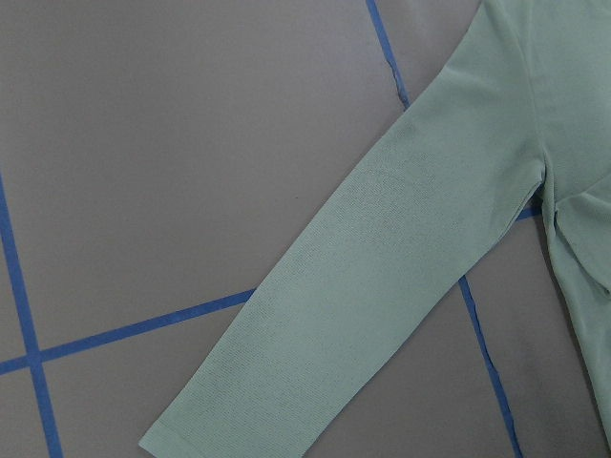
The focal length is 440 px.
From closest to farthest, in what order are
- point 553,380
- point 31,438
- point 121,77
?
point 31,438 < point 121,77 < point 553,380

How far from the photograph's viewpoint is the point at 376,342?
0.430 metres

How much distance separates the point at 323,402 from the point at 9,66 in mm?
424

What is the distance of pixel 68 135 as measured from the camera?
406 mm

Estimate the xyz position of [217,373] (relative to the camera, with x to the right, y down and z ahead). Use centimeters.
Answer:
(-8.0, 12.8, 39.9)

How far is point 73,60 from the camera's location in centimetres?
41.7

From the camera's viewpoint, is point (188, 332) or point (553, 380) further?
point (553, 380)

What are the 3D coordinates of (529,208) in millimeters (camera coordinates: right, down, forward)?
(243, -25, 482)

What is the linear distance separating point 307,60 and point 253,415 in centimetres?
35.2

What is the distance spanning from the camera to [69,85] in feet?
1.356

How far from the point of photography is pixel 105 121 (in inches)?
16.30

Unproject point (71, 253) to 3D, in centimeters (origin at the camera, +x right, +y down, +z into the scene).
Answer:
(-20.8, 1.9, 39.3)

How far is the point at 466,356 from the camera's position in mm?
445

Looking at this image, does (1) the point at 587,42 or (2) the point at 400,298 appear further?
(1) the point at 587,42

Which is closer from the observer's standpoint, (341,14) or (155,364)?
(155,364)

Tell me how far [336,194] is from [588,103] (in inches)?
12.92

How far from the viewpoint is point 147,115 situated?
0.422 metres

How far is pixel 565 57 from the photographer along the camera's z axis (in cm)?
52.1

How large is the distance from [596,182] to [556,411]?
25.6cm

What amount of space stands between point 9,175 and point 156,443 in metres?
0.269

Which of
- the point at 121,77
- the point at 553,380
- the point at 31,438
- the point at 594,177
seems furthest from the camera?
the point at 594,177

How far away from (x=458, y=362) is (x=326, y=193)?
0.214m

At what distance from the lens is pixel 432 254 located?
0.454 m
